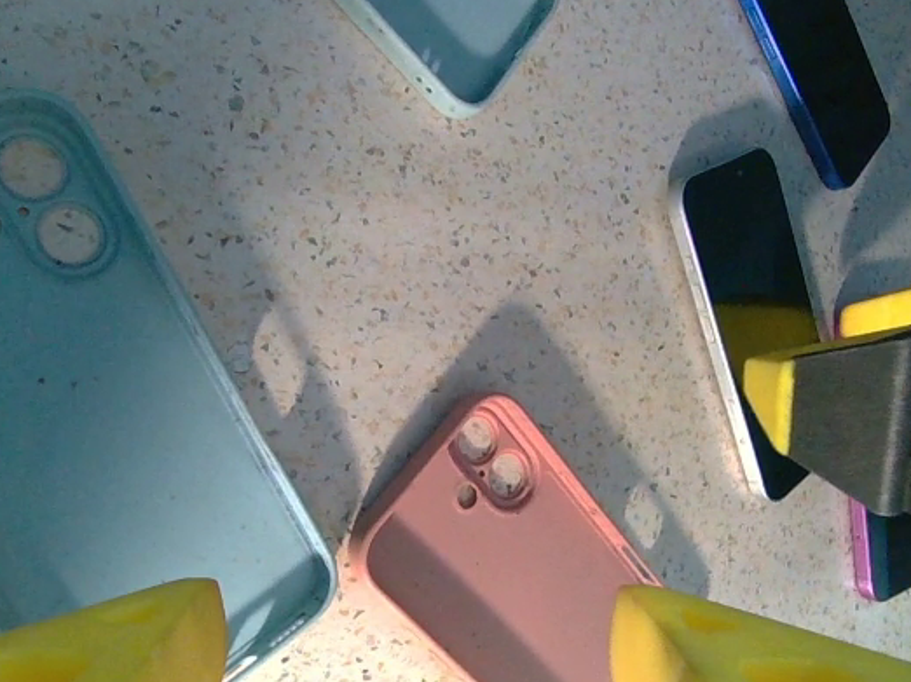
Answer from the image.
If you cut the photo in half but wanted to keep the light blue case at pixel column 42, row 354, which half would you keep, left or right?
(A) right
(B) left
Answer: B
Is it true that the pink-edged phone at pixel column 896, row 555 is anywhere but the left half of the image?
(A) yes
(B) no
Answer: A
